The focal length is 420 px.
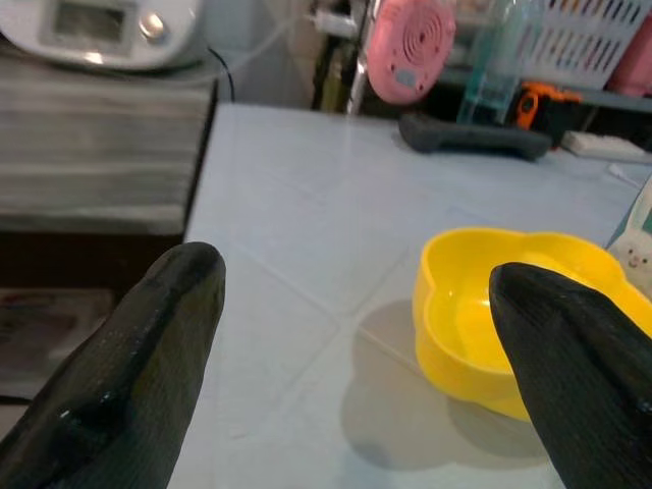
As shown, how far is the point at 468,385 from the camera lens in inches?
6.07

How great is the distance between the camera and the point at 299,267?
0.280m

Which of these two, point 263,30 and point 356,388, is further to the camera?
point 263,30

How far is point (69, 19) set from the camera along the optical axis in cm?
58.5

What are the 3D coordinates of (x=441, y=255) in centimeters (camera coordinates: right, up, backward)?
(6.1, -0.7, -22.2)

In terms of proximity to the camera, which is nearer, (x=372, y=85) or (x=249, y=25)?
(x=372, y=85)

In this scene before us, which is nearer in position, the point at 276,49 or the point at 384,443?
the point at 384,443

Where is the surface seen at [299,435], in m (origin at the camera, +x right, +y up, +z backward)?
(-0.012, -0.083, -0.175)

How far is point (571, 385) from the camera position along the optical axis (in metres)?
0.069

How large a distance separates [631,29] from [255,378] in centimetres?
76.8

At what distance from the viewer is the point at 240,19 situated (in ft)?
2.788

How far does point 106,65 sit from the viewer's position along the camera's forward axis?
587mm

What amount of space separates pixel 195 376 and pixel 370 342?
15.8 cm

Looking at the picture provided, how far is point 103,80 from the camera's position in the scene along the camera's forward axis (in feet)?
1.921

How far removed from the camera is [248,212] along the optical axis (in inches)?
13.19

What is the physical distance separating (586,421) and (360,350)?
16.2 centimetres

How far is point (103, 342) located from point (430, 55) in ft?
1.954
